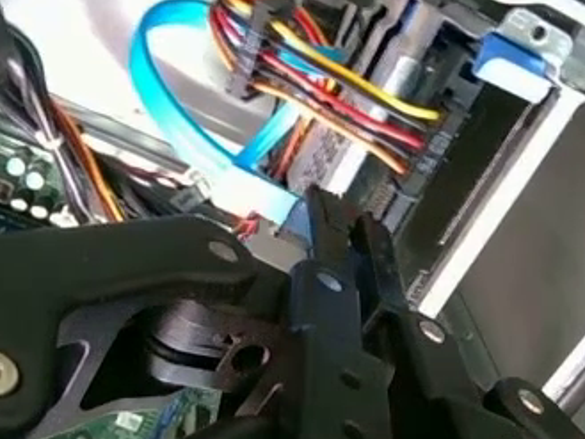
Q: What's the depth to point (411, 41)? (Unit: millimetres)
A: 186 mm
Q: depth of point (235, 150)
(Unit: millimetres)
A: 337 mm
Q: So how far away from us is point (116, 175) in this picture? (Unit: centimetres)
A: 27.3 cm
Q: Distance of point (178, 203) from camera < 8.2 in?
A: no
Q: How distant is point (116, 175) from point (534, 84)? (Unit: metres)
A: 0.165 m
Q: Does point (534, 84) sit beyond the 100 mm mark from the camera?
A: yes
